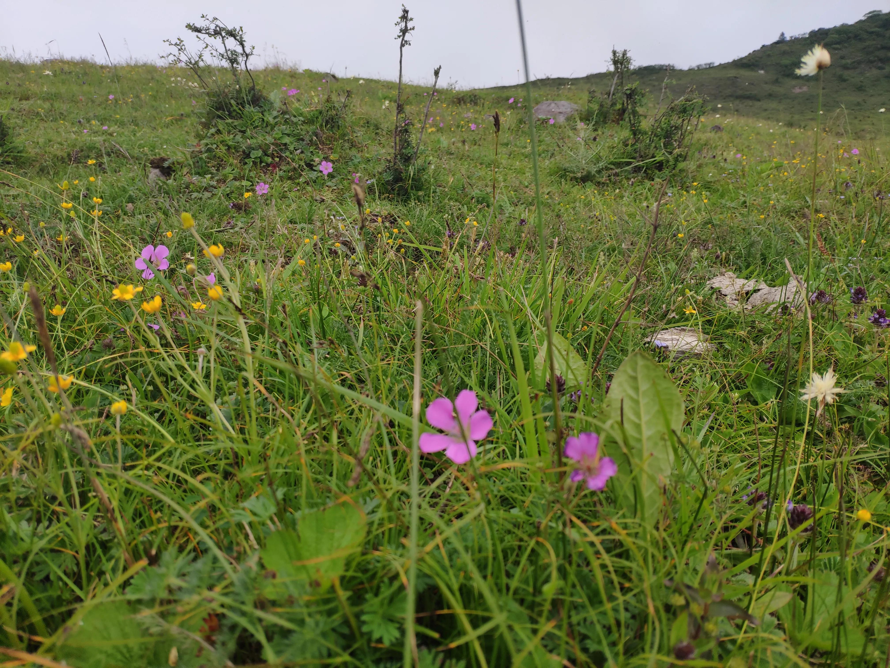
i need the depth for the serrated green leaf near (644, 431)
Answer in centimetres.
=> 34.7
